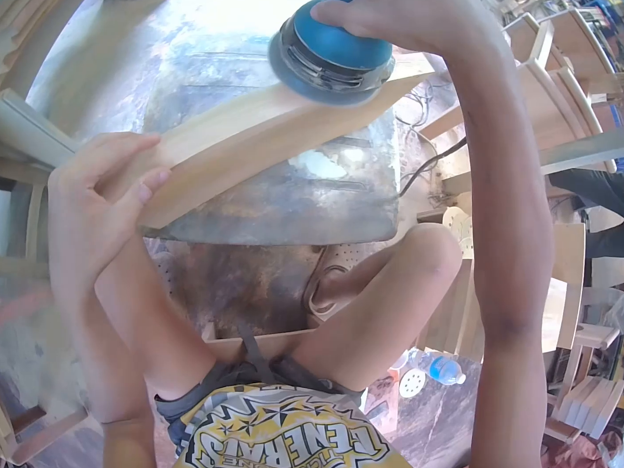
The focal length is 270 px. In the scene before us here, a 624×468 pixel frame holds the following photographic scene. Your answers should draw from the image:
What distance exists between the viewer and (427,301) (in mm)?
349

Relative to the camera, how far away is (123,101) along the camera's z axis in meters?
0.64

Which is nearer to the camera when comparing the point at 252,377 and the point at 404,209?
the point at 252,377

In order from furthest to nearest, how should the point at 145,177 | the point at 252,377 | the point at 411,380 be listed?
the point at 411,380
the point at 252,377
the point at 145,177

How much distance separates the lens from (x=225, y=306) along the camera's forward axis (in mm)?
712

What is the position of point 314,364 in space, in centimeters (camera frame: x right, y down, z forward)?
(0.3, 22.6, 43.7)

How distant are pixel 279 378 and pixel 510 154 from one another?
45.7 centimetres

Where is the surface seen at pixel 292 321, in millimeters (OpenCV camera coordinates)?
(-56, 250, 750)

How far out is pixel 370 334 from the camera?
0.38 meters

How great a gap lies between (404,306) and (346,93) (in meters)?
0.28

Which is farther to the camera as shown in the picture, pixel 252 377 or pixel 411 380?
pixel 411 380

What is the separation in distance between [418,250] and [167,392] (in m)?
0.45

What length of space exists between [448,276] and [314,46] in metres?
0.33

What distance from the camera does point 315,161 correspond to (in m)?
0.44

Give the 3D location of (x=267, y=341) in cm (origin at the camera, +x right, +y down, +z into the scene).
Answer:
(-9.6, 22.5, 53.9)

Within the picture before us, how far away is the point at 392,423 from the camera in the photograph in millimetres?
794

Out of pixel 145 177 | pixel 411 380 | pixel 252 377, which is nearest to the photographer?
pixel 145 177

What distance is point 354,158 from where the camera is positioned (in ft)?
1.50

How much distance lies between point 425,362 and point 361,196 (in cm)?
67.9

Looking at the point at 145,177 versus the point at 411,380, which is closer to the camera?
the point at 145,177

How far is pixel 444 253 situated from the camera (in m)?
0.34

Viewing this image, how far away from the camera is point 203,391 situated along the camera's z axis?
36.8cm

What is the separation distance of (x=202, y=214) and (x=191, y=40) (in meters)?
0.35
